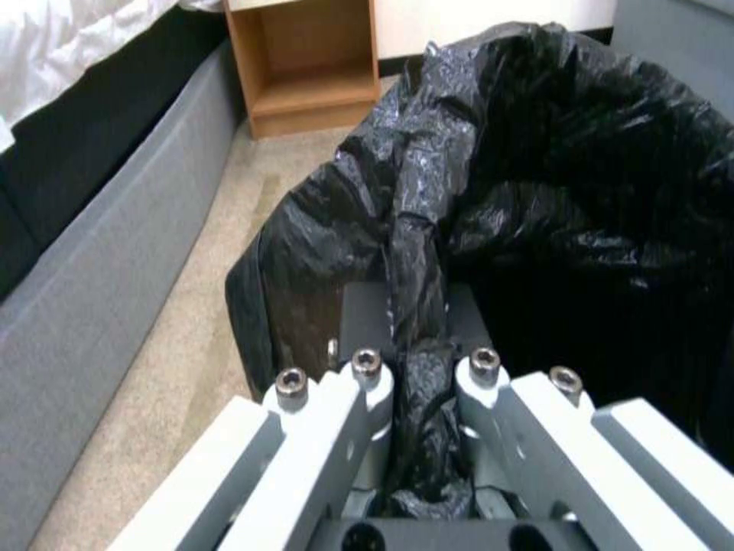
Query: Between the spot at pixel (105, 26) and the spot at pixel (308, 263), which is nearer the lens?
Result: spot at pixel (308, 263)
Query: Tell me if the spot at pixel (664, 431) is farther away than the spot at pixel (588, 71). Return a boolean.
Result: False
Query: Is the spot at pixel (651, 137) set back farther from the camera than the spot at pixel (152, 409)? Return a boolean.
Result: False
